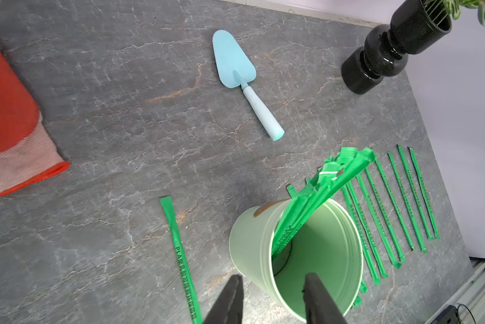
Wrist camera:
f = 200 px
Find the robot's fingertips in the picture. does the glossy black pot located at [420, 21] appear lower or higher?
higher
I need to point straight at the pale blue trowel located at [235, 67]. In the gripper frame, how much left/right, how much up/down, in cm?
left by 6.2 centimeters / up by 8.6 centimeters
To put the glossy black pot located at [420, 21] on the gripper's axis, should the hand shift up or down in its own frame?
up
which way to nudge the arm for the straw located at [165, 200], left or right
left
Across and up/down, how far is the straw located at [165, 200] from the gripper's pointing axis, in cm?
left by 14.5 centimeters / down by 6.8 centimeters
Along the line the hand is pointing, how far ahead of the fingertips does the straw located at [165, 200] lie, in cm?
16.6 centimeters
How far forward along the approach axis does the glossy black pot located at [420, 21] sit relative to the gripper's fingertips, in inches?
13.2 inches
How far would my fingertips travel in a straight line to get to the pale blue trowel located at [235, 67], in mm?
349 millimeters
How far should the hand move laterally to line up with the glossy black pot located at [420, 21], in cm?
right by 25.0 centimeters
